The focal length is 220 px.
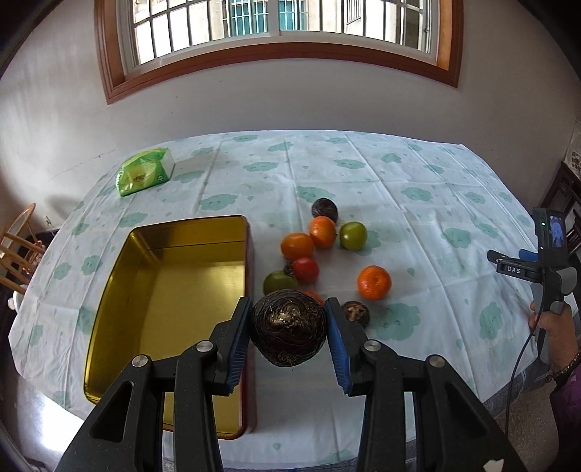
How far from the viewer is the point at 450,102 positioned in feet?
2.078

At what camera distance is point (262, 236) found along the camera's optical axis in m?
0.307

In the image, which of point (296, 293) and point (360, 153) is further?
point (360, 153)

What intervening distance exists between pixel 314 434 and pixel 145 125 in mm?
1116

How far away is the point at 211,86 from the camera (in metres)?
0.650

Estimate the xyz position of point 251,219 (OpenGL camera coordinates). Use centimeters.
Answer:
(-5.6, 4.1, -32.9)

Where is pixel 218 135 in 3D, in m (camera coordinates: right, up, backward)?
(-0.211, 0.332, -0.584)

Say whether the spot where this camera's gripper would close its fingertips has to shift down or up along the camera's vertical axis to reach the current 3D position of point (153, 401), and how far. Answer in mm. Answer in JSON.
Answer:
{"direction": "down", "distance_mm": 18}

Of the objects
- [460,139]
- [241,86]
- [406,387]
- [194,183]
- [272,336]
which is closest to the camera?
[406,387]

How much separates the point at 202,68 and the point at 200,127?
25.5 centimetres

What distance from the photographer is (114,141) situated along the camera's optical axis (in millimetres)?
743

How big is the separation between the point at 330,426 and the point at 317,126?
0.903 metres

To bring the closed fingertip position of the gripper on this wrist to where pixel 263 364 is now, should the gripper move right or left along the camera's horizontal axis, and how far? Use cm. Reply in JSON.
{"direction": "left", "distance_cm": 2.4}

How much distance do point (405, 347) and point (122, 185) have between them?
0.589m

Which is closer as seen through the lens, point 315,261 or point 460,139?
point 315,261

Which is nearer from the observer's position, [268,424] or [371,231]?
[268,424]

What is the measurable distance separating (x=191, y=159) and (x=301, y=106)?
49.0cm

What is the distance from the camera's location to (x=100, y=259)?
28.5cm

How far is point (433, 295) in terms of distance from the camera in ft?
0.761

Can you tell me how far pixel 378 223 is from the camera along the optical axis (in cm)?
31.9

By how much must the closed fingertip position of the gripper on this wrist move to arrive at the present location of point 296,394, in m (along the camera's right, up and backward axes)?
(0.007, -0.101, -0.043)

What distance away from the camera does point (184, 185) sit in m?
0.407

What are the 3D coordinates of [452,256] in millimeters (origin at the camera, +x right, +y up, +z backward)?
(244, -14, -270)

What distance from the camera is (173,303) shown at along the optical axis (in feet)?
0.781

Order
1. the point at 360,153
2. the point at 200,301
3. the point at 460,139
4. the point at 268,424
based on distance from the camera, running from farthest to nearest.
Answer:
1. the point at 460,139
2. the point at 360,153
3. the point at 200,301
4. the point at 268,424

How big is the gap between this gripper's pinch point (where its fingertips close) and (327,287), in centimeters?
12.8

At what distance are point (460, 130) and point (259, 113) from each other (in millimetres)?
936
